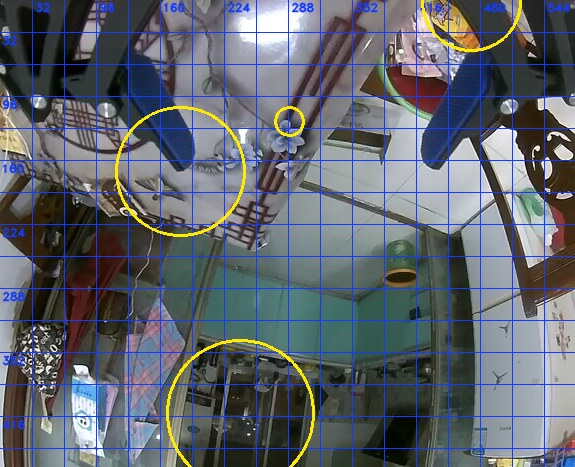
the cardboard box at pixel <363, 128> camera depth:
991 millimeters
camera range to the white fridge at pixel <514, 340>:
953 millimeters
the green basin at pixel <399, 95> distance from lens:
393 millimeters
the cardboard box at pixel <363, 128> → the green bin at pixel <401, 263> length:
1113 millimeters
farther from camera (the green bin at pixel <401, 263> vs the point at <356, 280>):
the point at <356, 280>
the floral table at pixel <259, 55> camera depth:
312 millimeters
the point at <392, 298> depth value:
2261 millimeters
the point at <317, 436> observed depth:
2509 millimeters
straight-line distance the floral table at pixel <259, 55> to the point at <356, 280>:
2430 millimeters
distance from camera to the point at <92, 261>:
946 millimeters
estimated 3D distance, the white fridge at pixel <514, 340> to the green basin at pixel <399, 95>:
1308 millimeters
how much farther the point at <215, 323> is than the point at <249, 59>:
2048 millimeters
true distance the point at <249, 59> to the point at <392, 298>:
2308 millimeters
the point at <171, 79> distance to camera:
352 millimeters
